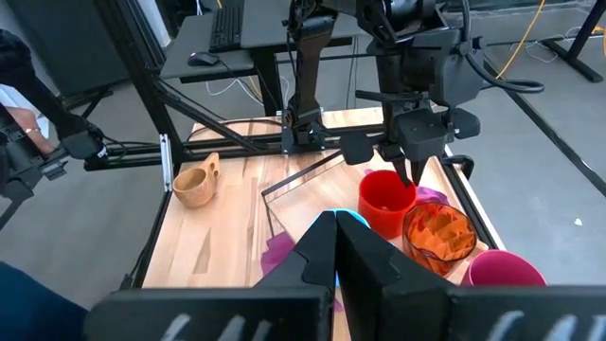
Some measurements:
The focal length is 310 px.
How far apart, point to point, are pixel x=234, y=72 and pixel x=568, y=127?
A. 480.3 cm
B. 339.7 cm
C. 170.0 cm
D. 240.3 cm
D. 240.3 cm

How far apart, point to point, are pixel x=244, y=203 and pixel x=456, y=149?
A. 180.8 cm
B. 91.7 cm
A. 180.8 cm

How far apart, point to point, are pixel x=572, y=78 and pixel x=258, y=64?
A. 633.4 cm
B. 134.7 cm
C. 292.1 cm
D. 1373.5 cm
C. 292.1 cm

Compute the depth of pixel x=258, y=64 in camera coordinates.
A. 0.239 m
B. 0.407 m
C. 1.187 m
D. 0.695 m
C. 1.187 m

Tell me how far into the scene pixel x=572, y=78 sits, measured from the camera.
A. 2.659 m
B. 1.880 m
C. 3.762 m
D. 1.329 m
A. 2.659 m

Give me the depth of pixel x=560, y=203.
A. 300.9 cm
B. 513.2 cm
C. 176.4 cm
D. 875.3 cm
C. 176.4 cm

